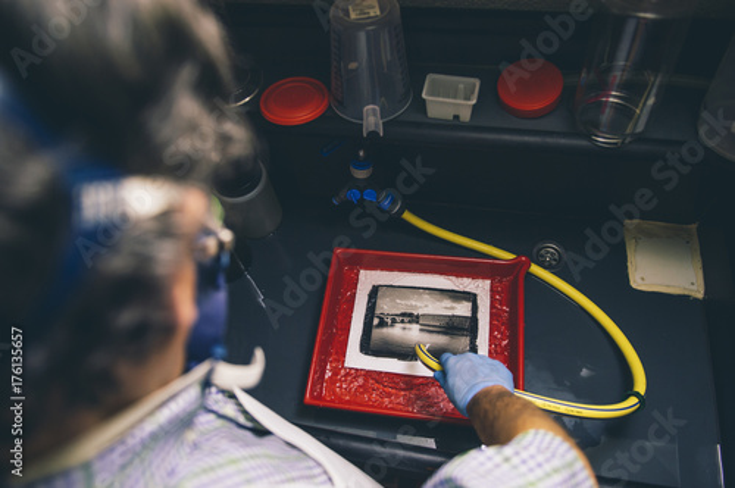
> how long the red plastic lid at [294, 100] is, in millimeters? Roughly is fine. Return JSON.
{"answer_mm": 111}
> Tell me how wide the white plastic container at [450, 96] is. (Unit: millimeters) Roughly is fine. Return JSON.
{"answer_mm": 84}
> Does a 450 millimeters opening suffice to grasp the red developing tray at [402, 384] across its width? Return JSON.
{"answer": true}
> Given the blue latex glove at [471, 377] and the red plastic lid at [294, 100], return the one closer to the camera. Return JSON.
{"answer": "blue latex glove"}
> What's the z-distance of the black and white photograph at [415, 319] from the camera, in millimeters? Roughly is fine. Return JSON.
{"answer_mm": 861}
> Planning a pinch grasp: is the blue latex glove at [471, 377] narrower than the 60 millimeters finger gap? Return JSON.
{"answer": false}
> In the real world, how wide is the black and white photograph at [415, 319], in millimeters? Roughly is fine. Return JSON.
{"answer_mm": 228}
